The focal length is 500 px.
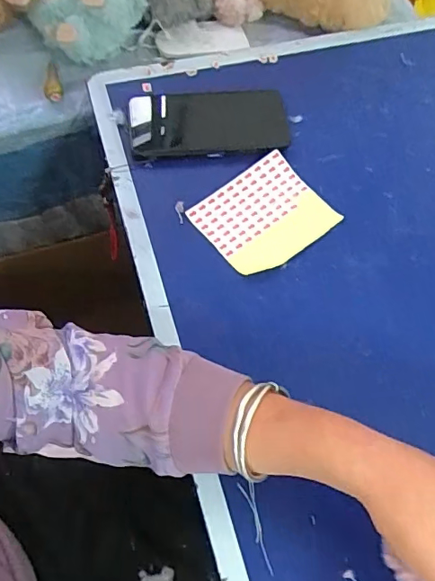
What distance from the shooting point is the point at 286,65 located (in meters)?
0.577

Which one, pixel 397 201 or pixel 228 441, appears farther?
pixel 397 201

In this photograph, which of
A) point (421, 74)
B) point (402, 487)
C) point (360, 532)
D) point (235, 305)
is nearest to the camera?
point (402, 487)

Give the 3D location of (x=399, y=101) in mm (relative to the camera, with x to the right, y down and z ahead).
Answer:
(203, -212, 571)

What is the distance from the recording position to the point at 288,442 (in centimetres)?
32.6

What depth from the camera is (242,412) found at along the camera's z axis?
13.68 inches

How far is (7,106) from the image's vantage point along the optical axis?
0.515m

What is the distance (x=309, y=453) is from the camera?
32.1cm

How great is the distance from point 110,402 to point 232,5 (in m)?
0.501

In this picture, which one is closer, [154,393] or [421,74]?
[154,393]

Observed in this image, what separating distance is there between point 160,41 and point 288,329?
0.379 metres

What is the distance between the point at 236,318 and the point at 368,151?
24.2 cm

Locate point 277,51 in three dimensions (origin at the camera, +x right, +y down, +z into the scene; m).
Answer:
(0.069, -0.278, 0.584)

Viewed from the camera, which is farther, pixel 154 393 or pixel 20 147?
pixel 20 147

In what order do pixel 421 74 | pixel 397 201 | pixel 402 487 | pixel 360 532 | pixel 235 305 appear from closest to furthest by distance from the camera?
pixel 402 487 → pixel 360 532 → pixel 235 305 → pixel 397 201 → pixel 421 74

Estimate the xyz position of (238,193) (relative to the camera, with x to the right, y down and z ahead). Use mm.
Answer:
(20, -96, 497)

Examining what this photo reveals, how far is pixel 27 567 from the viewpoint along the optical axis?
0.439 metres

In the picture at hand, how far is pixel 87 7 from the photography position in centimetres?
51.8

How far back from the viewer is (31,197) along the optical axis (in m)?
0.621

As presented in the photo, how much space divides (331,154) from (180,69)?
0.191 m

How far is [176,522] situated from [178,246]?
24.9 cm

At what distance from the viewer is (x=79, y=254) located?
2.778ft

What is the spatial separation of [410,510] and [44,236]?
1.874 feet
